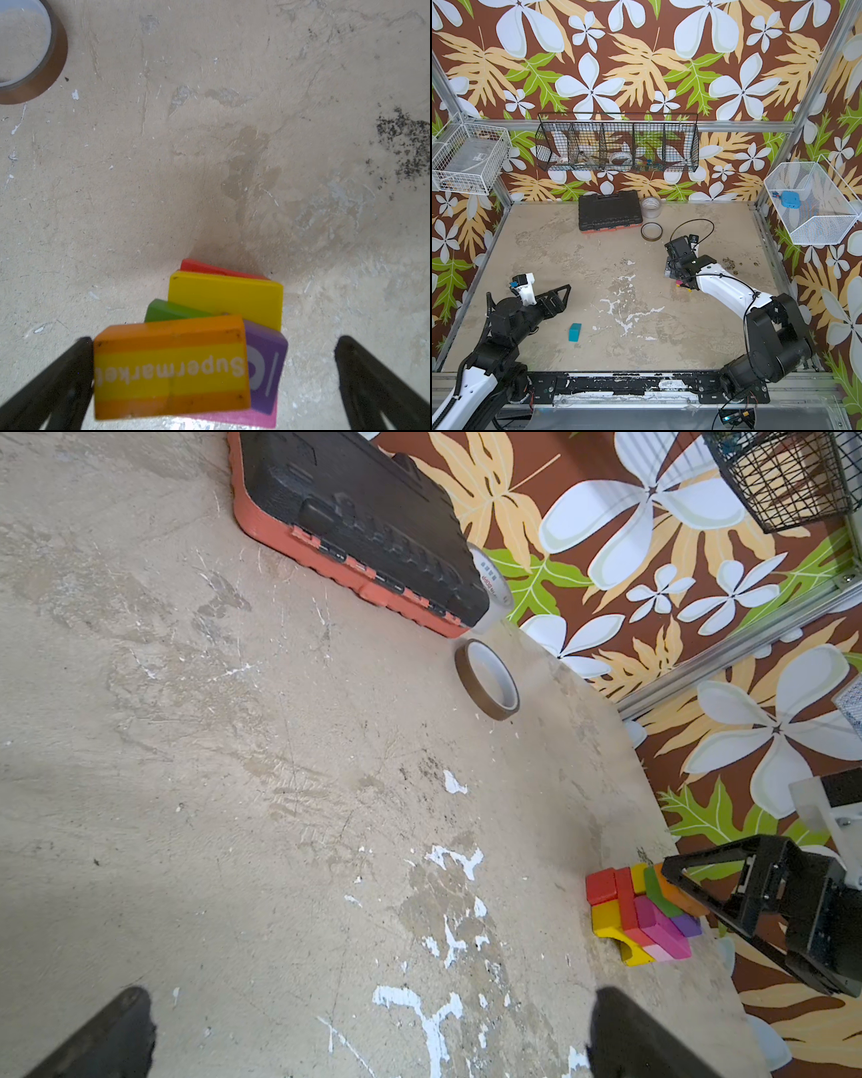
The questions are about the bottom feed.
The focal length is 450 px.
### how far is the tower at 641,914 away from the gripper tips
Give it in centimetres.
40.1 centimetres

